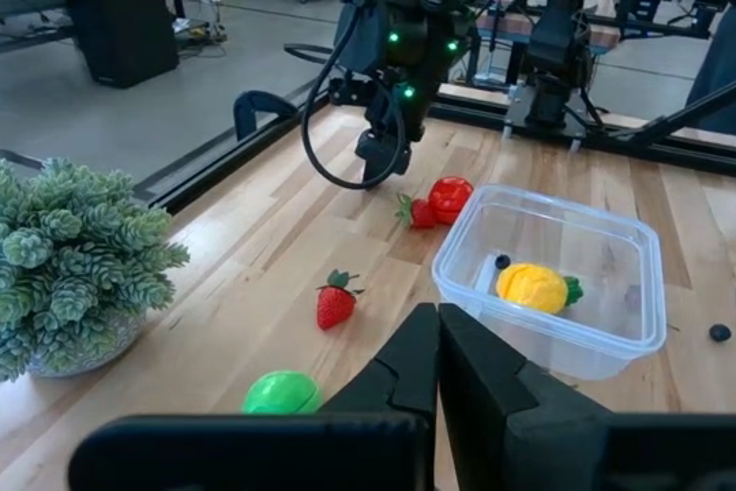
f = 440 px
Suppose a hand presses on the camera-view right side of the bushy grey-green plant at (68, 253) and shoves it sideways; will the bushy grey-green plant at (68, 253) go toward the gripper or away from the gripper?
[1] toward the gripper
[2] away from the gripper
2
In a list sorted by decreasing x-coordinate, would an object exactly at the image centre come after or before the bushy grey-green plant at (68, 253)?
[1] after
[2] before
2
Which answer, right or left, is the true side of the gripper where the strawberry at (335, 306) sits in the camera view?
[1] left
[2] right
1
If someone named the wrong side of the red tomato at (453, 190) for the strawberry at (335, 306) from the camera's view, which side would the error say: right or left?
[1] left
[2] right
2
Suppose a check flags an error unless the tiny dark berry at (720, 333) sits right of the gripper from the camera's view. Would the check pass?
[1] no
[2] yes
2
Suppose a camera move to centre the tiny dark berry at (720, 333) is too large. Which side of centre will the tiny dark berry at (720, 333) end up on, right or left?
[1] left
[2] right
1
